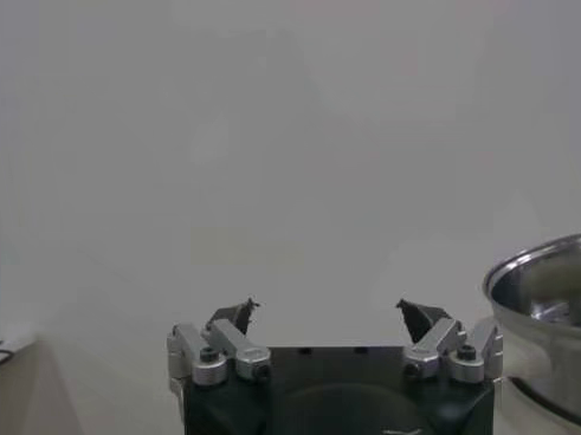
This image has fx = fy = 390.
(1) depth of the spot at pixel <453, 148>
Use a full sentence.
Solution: The distance between the camera and the spot at pixel <453, 148> comes out to 57.4 centimeters.
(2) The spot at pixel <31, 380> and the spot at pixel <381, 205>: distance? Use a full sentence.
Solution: The actual distance between the spot at pixel <31, 380> and the spot at pixel <381, 205> is close to 64.0 centimeters.
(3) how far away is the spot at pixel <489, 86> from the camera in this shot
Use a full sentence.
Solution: The distance from the camera to the spot at pixel <489, 86> is 55.8 centimeters.
